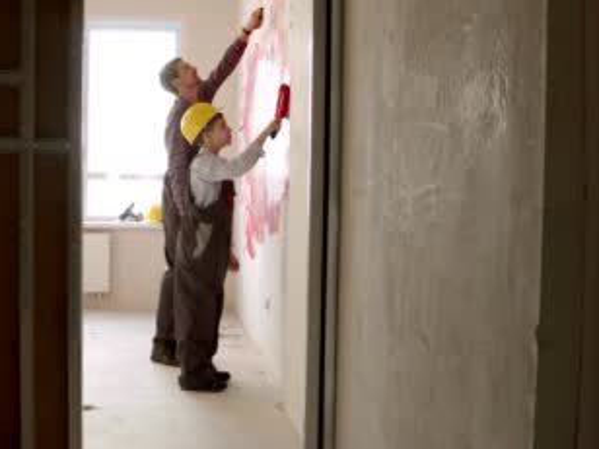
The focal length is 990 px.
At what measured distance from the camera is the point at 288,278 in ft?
14.9

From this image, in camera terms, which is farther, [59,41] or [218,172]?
[218,172]

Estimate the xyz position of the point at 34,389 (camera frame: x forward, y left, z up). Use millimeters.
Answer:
(3423, 928, -578)

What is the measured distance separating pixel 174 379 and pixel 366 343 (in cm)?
238

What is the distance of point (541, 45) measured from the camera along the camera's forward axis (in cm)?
155

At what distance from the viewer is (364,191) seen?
303 cm

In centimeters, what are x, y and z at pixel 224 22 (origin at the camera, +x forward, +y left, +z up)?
(761, 58, 157)

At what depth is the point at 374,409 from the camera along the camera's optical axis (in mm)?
2842

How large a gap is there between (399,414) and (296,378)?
1.83m

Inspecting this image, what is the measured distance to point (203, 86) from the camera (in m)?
5.00

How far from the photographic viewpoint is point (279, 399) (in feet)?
15.8

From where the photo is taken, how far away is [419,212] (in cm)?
232

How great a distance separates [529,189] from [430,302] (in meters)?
0.65

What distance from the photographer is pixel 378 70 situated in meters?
2.82

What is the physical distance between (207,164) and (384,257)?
2.20m

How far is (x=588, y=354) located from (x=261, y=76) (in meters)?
4.35

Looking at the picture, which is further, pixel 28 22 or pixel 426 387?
pixel 28 22

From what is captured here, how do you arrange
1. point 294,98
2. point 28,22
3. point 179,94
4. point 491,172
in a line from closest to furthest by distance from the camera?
point 491,172
point 28,22
point 294,98
point 179,94

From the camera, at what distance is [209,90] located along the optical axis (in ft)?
16.2

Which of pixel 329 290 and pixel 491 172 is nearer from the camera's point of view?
pixel 491 172

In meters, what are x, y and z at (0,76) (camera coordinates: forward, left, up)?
(3.32, 1.02, 0.50)

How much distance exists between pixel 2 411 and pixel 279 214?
1.95 metres

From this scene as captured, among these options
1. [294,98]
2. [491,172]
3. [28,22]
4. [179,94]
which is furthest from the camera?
[179,94]
